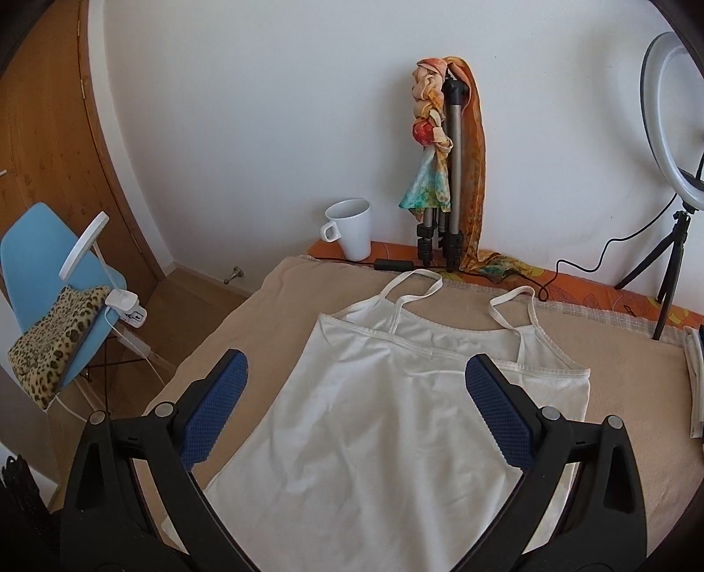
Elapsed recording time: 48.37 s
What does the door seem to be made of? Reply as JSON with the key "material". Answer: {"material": "wood"}
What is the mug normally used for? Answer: It is normally used for drinking hot drinks such as coffee or tea.
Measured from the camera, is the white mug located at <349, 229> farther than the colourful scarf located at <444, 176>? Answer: yes
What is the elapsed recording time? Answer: The elapsed recording time is 48.37 s.
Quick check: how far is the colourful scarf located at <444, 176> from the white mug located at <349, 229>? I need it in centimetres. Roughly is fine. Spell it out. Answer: nineteen centimetres
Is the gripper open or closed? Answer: The gripper is open.
